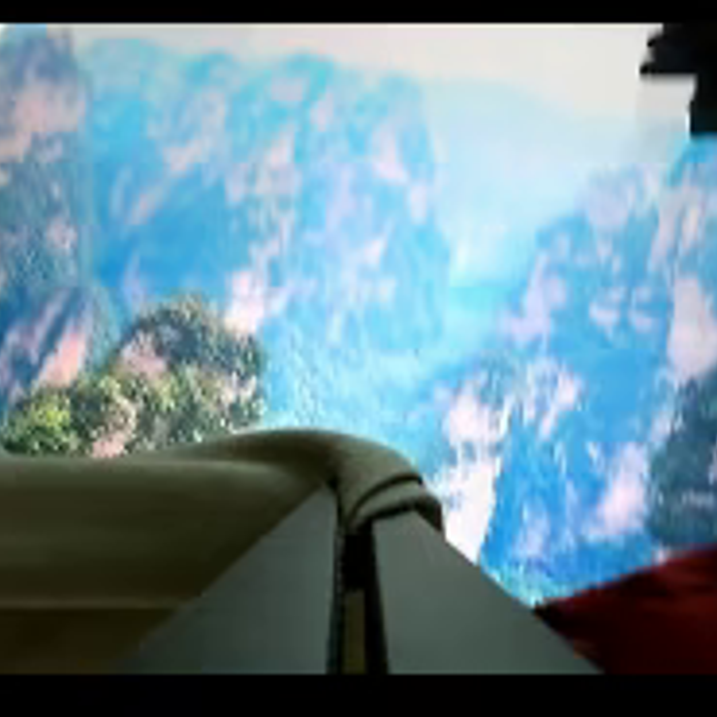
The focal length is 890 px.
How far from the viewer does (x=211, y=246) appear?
2.674 feet

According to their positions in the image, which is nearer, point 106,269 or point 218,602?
point 218,602

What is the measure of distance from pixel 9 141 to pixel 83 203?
119 millimetres

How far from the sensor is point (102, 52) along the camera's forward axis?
3.130ft

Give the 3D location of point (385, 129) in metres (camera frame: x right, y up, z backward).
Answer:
(0.026, 0.225, -0.887)

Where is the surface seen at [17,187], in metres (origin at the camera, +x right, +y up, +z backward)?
(-0.329, 0.165, -0.856)

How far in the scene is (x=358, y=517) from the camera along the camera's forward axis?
146mm

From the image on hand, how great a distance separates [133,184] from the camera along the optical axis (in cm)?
85.7

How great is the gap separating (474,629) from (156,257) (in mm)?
741

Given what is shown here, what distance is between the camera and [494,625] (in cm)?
10.7

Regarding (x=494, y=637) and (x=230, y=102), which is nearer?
(x=494, y=637)

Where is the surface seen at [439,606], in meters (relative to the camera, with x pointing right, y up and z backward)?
(0.010, -0.031, -0.112)

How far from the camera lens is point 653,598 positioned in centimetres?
53.4

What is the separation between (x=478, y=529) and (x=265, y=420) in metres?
0.19

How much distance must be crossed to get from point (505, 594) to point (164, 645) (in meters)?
0.04

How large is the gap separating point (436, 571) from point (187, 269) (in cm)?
70.8

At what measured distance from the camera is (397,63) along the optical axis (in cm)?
93.7

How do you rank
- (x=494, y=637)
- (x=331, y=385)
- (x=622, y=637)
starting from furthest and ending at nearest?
(x=331, y=385), (x=622, y=637), (x=494, y=637)

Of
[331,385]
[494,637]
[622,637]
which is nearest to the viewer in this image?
[494,637]

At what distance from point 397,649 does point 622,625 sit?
440 millimetres

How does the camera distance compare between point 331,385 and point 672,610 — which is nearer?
point 672,610

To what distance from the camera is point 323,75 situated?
0.93 meters

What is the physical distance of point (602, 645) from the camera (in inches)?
19.75
